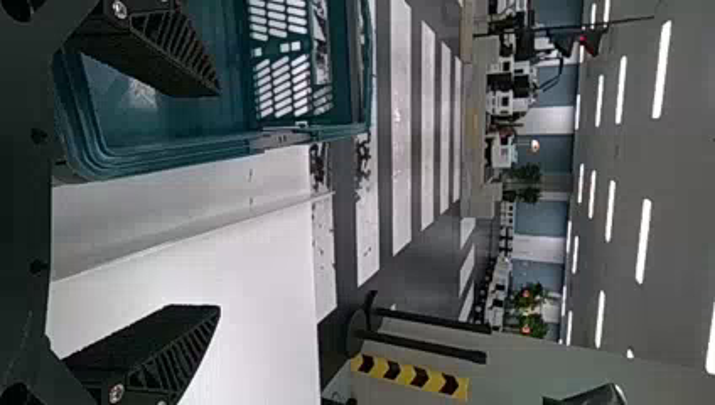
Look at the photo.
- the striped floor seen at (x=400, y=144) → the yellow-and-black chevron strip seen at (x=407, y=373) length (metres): 1.90
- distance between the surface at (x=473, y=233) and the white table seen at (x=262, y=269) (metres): 8.17
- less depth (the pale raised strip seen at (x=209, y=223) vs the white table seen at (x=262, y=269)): pale raised strip
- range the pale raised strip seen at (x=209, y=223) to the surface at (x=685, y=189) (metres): 5.30
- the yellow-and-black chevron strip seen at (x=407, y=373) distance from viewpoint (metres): 2.40
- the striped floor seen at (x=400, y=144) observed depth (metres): 3.34
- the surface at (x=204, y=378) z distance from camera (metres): 0.41
